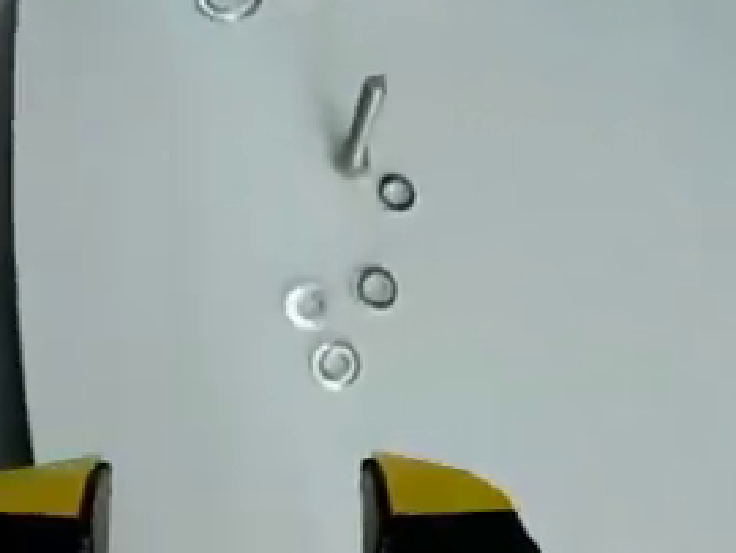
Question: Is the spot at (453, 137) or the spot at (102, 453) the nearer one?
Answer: spot at (102, 453)

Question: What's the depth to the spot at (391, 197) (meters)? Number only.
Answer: 0.26

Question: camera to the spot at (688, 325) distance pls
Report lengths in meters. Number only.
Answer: 0.27

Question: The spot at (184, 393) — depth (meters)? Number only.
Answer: 0.21

